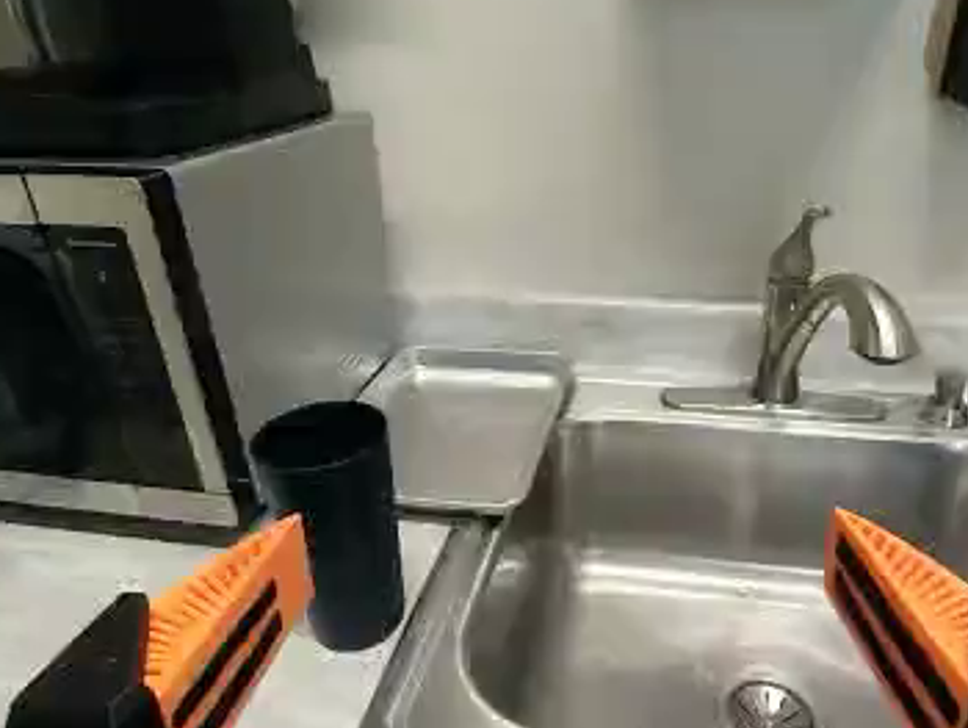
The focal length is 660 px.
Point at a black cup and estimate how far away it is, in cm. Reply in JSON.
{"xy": [336, 507], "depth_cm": 42.4}
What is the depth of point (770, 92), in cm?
72.3
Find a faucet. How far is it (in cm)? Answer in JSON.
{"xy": [797, 300], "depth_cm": 69.8}
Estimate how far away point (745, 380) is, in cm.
82.7
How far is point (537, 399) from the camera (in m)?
0.79
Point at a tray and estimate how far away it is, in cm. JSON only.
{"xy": [471, 416], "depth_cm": 76.4}
